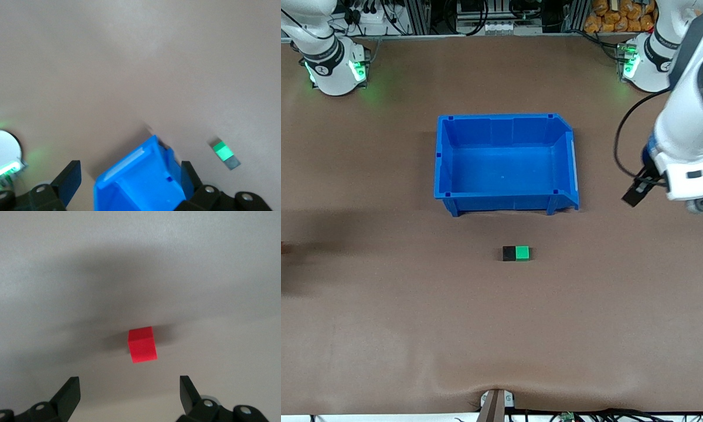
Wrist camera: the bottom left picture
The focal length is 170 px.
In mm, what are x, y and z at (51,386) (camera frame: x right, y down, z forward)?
(-157, 120, 294)

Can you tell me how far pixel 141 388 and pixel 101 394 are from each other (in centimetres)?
7.3

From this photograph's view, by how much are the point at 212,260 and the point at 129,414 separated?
30.0 centimetres

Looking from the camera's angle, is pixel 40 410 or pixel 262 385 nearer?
pixel 40 410

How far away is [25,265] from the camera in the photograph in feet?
0.72

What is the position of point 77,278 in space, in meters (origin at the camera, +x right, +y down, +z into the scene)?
(-0.085, -0.052, 0.226)

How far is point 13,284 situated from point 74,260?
0.306ft

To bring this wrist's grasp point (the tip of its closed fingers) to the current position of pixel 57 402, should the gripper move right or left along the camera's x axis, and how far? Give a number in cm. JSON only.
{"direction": "left", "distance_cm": 4.6}

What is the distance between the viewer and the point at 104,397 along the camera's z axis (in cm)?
30.4

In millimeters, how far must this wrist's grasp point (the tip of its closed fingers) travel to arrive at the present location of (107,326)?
108

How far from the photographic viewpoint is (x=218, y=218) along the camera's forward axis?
0.656 feet

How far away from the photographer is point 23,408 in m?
0.31

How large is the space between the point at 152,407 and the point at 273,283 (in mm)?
278

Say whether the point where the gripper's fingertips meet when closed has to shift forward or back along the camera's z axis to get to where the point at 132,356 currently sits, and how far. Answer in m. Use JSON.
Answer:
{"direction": "forward", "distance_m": 0.069}

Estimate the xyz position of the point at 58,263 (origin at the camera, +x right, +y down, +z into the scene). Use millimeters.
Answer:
(-107, -70, 218)

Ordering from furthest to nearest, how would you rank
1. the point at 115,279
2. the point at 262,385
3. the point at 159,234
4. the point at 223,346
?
the point at 262,385
the point at 223,346
the point at 115,279
the point at 159,234

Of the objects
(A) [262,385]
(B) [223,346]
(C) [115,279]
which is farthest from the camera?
(A) [262,385]

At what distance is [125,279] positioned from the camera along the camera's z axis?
0.23m

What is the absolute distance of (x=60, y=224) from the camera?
0.660ft

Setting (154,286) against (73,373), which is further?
(73,373)

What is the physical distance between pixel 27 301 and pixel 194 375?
282 mm

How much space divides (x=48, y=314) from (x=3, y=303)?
0.205 ft

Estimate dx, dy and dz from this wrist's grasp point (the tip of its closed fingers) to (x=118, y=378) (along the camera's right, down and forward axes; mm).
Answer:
(-29, 45, 125)

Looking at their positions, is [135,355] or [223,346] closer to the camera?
[135,355]

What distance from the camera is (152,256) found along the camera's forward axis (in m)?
0.22

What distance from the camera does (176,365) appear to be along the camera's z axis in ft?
0.91

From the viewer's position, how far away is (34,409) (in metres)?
0.10
